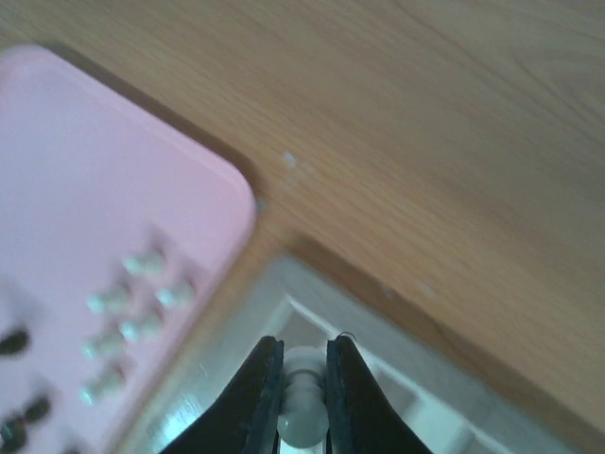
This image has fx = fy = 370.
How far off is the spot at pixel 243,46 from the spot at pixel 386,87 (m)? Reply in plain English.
I'd say 0.103 meters.

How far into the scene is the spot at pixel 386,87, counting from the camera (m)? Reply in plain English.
0.247 meters or so.

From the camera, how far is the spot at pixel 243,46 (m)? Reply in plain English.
Somewhere near 0.258 meters.

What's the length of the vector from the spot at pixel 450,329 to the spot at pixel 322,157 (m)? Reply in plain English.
0.136 meters

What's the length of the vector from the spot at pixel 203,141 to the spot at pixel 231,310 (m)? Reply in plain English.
0.116 meters

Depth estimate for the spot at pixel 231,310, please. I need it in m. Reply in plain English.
That's 0.242 meters.

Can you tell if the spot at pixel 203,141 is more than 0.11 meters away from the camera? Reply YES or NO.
YES.

